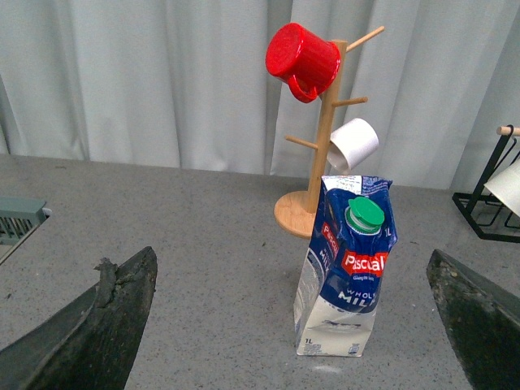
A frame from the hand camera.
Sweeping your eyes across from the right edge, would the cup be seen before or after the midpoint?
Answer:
Before.
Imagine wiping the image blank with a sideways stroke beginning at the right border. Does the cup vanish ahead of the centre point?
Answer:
Yes.
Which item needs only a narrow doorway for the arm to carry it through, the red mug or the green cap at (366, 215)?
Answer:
The green cap.
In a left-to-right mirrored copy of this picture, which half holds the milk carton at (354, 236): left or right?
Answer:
Left.
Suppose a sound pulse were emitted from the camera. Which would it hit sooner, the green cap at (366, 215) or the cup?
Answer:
The green cap.
